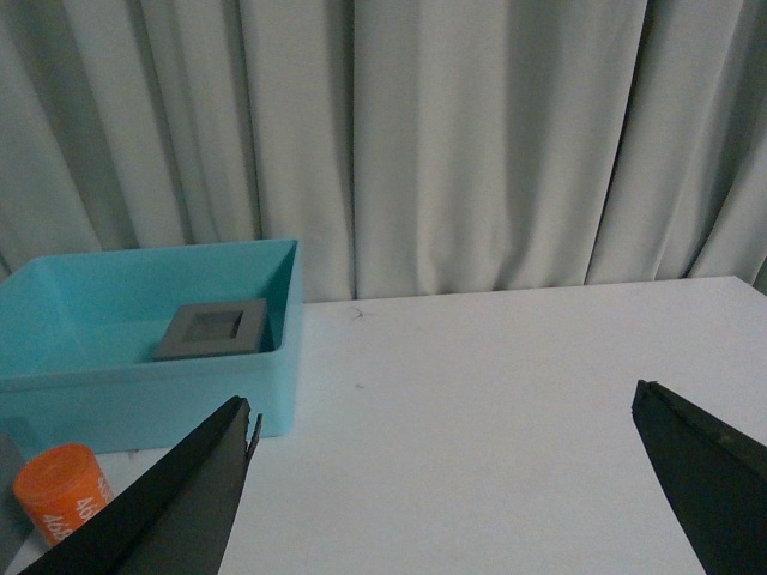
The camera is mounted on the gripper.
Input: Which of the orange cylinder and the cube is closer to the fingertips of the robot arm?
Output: The orange cylinder, it's closer.
